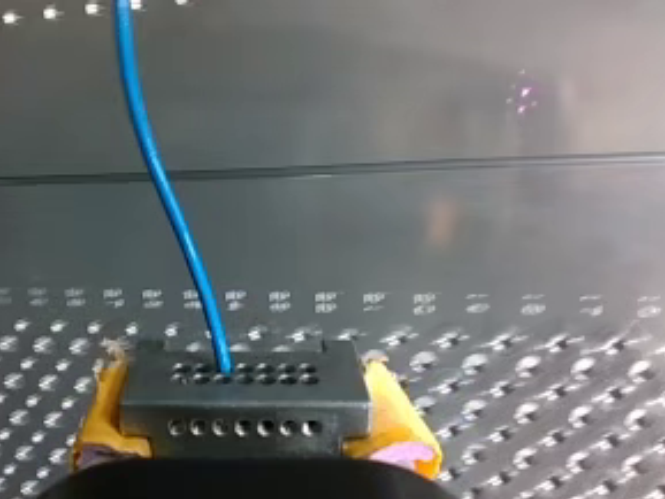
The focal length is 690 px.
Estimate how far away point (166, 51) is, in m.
0.284
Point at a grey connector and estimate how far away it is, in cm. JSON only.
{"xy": [245, 398], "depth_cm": 11.8}
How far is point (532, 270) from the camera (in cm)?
26.5
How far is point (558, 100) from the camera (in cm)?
24.7
